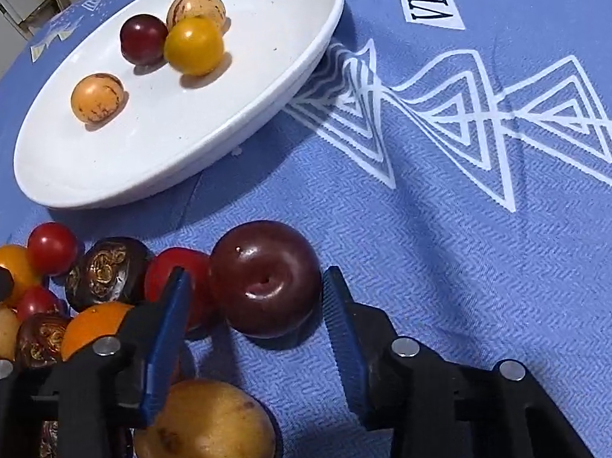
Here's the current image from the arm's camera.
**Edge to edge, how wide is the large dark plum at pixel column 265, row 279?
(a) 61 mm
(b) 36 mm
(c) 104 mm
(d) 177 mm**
(b) 36 mm

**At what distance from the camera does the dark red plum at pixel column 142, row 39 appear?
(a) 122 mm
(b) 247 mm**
(b) 247 mm

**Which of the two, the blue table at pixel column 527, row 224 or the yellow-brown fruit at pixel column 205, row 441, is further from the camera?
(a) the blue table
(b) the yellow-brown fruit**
(a) the blue table

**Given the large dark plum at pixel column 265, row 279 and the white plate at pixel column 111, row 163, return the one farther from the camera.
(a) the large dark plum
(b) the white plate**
(b) the white plate

